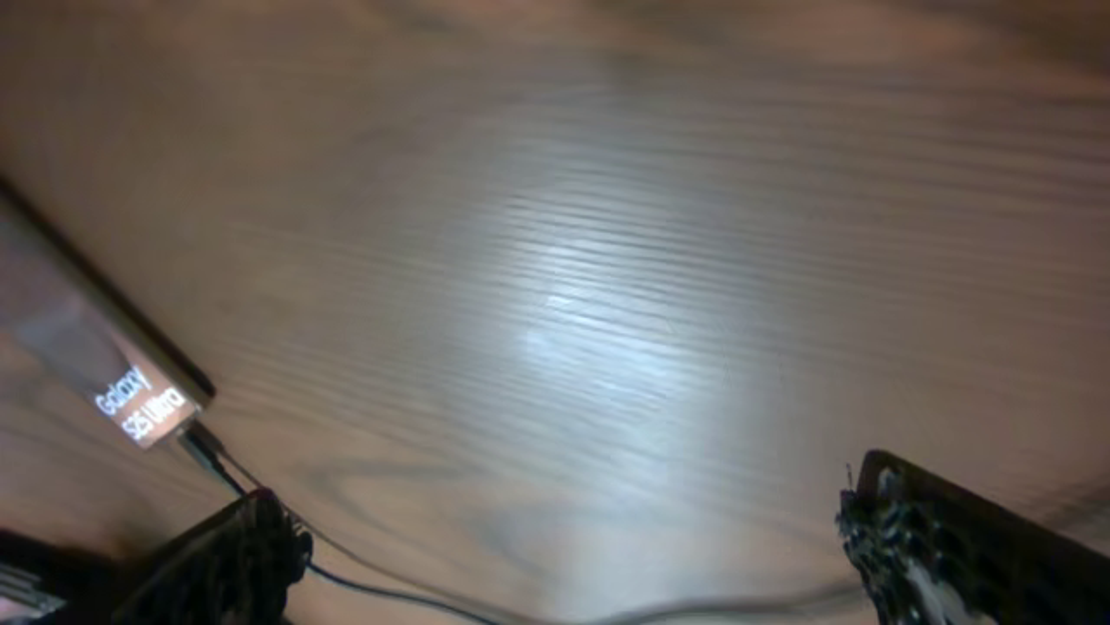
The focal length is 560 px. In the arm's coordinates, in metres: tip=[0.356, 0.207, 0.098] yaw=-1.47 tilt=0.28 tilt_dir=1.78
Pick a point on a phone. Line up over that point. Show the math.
Phone: at (71, 322)
Spot straight below the gripper: (638, 279)
Gap right in the image ≈ -0.267 m
Gap up in the image ≈ -0.052 m
Image right, in the arm's axes = (cos(yaw), sin(yaw)) = (cos(-1.47), sin(-1.47)) = (0.101, -0.995)
Image up, in the arm's axes = (-sin(yaw), cos(yaw)) = (0.995, 0.101)
Move = gap right × image right + gap up × image up = -0.267 × (0.101, -0.995) + (-0.052) × (0.995, 0.101) = (-0.079, 0.260) m
New position = tip + move = (0.356, 0.207) + (-0.079, 0.260) = (0.277, 0.467) m
Distance to move = √((-0.079)² + 0.260²) = 0.272 m
Lined up before moving (within 0.02 m)? 0.272 ≥ 0.02, so no
